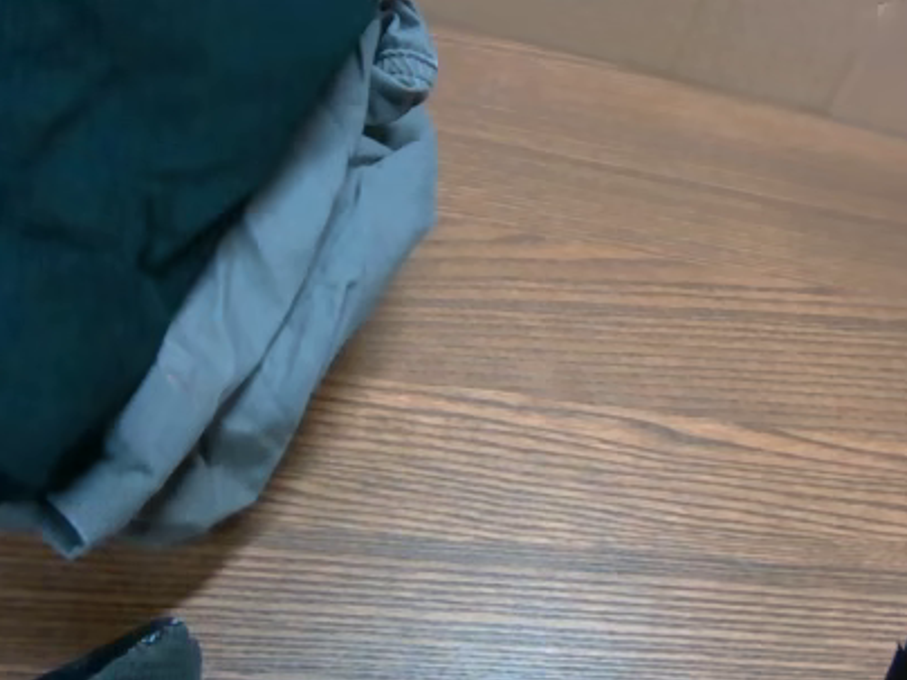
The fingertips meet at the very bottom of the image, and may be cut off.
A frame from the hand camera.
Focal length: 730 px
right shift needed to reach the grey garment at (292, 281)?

No

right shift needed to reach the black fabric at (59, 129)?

No

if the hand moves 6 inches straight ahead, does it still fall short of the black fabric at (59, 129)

No

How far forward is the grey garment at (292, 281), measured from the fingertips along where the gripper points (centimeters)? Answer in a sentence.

The grey garment at (292, 281) lies ahead of the gripper tips, along the gripper axis, by 11.4 centimeters.

